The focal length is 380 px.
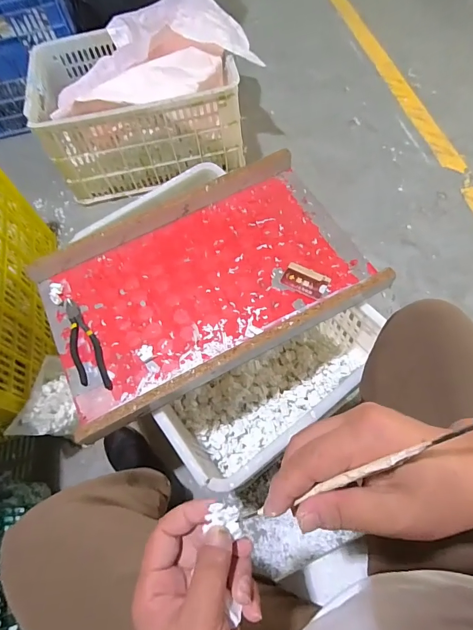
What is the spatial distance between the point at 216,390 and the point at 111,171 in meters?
0.797

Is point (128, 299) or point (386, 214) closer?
point (128, 299)

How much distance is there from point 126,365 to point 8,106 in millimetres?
1267

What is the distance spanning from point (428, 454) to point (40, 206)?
4.602 feet

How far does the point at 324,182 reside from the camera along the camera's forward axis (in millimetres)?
1256

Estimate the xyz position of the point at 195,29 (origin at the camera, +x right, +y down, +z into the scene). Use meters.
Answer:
(-0.113, -0.784, 1.034)

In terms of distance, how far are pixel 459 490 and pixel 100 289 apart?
2.263 ft

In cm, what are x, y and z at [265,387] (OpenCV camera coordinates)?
(6.5, 16.1, 83.3)

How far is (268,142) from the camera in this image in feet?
4.389

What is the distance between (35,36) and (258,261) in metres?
1.160

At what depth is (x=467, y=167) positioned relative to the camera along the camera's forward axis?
1.246 metres

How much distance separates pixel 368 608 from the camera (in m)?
0.312

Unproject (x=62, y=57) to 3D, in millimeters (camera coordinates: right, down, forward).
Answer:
(-561, -832, 1219)

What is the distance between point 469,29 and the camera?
1.508 m

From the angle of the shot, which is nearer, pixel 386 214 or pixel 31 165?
pixel 386 214

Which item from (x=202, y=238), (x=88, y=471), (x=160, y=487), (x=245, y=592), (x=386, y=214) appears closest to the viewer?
(x=245, y=592)

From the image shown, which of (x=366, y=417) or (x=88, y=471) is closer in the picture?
(x=366, y=417)

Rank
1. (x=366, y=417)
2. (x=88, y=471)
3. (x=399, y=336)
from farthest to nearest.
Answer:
(x=88, y=471) > (x=399, y=336) > (x=366, y=417)

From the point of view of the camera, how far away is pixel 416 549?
0.415 metres

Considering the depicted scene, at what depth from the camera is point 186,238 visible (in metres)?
0.788

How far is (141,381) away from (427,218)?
97.8 cm

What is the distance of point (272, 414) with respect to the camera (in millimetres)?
808

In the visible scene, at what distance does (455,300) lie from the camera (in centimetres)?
102.7
